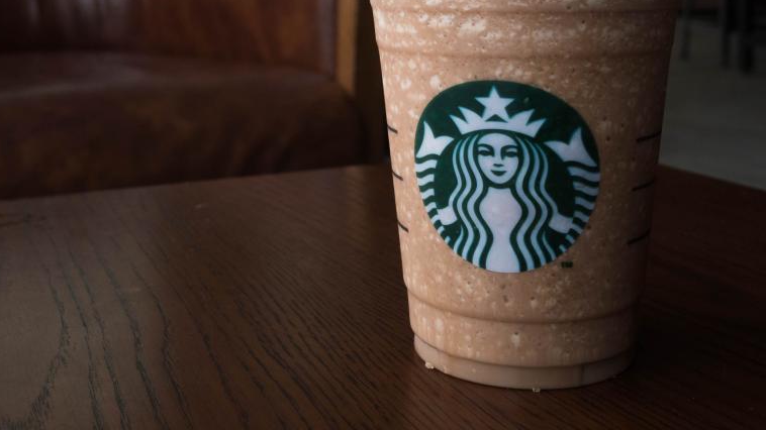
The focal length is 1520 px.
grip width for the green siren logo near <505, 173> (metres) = 0.051
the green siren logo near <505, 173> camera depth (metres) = 0.427
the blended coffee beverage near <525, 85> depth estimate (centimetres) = 42.3
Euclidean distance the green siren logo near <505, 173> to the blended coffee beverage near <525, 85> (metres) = 0.026
